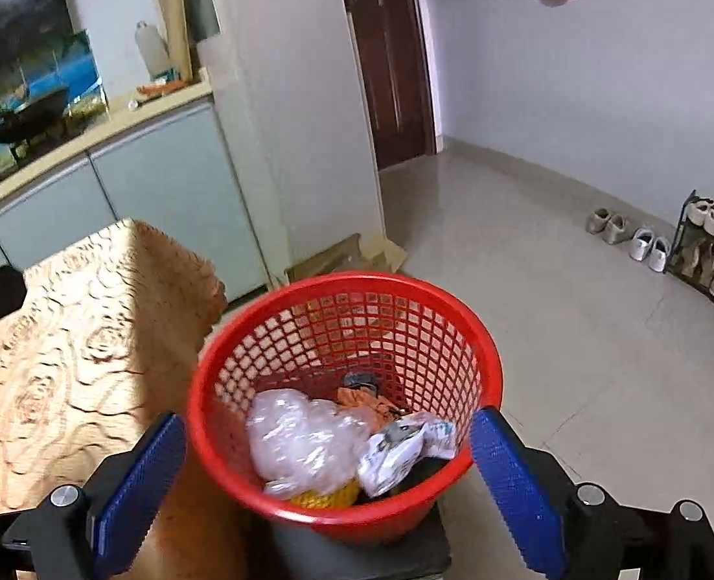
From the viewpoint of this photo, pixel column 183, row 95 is 939 mm away.
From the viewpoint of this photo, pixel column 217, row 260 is 1248 mm away.
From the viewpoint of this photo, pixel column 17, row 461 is 201 mm away.
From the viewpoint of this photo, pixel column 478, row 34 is 1663 mm away.
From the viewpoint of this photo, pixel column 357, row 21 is 1684 mm away.
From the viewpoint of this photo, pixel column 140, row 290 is 375 mm away.
